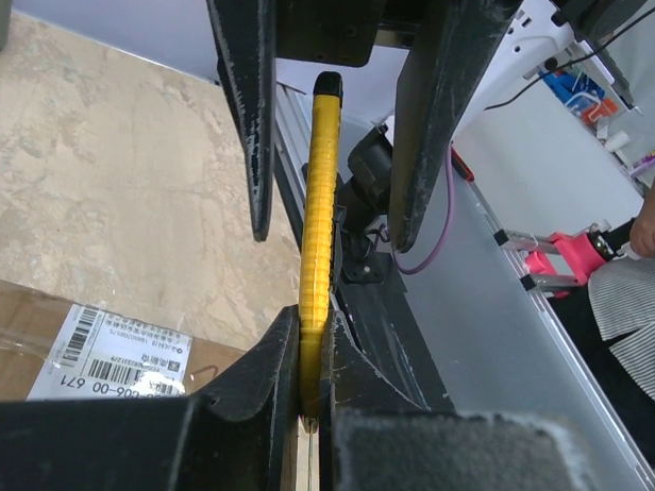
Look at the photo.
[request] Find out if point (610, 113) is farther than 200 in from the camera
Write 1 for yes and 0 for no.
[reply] 0
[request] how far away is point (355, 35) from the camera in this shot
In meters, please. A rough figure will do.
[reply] Roughly 0.16 m.
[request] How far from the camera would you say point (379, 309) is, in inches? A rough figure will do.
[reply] Roughly 21 in.
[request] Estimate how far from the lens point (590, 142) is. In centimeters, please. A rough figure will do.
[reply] Roughly 216 cm.
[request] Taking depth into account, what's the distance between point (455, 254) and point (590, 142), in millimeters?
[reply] Roughly 1926 mm.
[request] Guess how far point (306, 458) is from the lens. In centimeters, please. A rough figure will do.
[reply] Roughly 36 cm.
